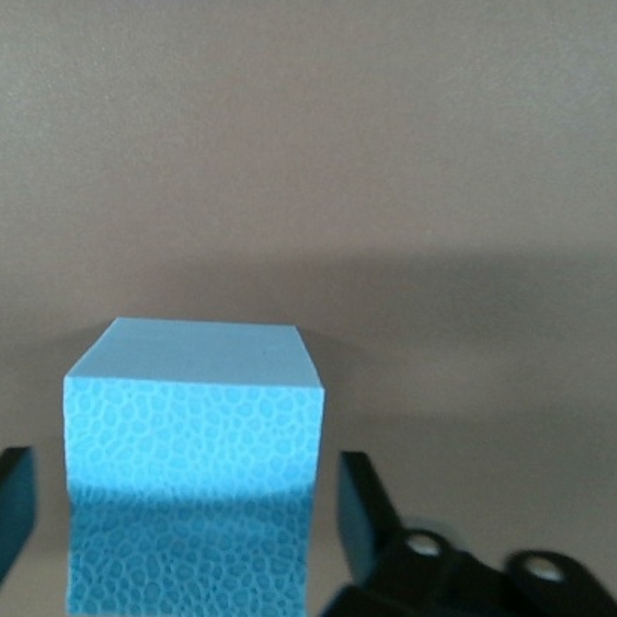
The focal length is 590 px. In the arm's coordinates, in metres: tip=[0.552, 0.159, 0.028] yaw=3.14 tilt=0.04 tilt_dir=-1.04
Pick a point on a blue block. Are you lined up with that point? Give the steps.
Blue block: pixel (195, 421)
Going straight down, the gripper lands at: (191, 469)
Error right in the picture ≈ 0.003 m
Error up in the picture ≈ 0.026 m
Picture right, in the arm's axes = (cos(yaw), sin(yaw)) = (cos(3.14), sin(3.14)) = (-1.000, 0.002)
Picture up, in the arm's axes = (-sin(yaw), cos(yaw)) = (-0.002, -1.000)
Move = error right × picture right + error up × picture up = 0.003 × (-1.000, 0.002) + 0.026 × (-0.002, -1.000) = (-0.003, -0.026) m
Goal = tip + move = (0.552, 0.159) + (-0.003, -0.026) = (0.549, 0.133) m
Length of the move = √((-0.003)² + (-0.026)²) = 0.026 m
Lined up (within 0.02 m)? 0.026 ≥ 0.02, so no
